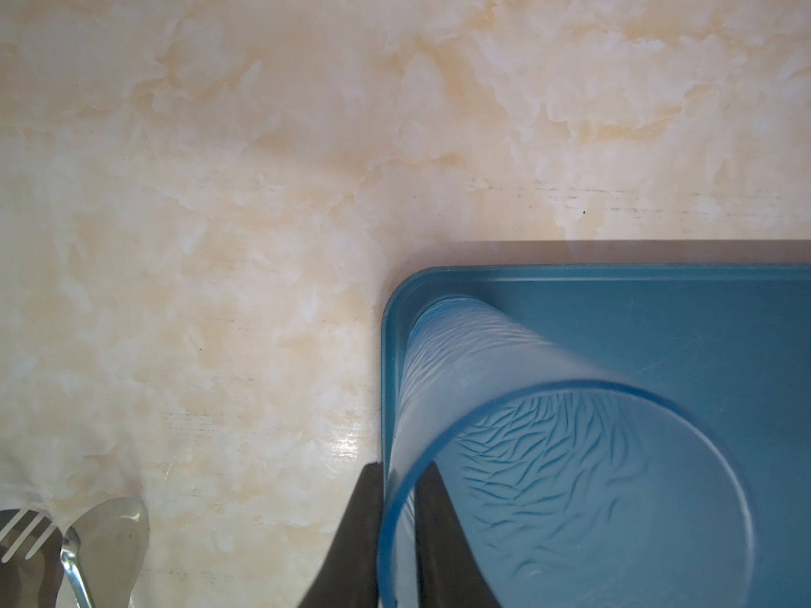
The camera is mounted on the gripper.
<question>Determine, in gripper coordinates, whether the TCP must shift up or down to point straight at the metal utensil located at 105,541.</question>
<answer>down</answer>
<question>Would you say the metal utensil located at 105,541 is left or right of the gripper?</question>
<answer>left</answer>
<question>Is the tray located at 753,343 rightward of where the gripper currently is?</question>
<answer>Yes.</answer>
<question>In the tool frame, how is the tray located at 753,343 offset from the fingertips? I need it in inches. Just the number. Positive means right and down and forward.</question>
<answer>[8.7, 1.3, 4.2]</answer>
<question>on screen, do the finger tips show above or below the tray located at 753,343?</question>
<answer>Below.</answer>
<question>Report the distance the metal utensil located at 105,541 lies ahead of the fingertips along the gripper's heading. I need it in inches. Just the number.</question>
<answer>2.4</answer>
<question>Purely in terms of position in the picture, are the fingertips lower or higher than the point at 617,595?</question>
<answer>Higher.</answer>
